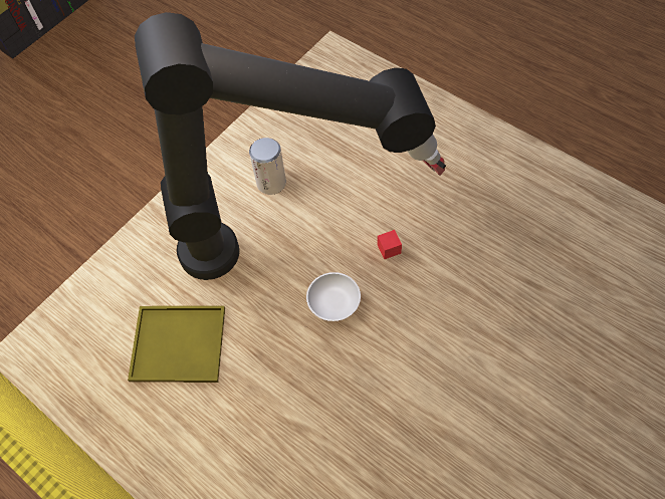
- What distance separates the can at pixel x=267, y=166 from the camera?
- 1.42 m
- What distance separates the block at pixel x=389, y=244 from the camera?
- 1.39 m
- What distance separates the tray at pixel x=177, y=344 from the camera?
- 1.34 m
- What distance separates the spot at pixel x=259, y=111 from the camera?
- 1.63 m
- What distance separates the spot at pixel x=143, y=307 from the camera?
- 1.37 m
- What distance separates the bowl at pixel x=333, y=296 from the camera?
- 1.38 m
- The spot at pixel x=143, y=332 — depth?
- 1.35 m
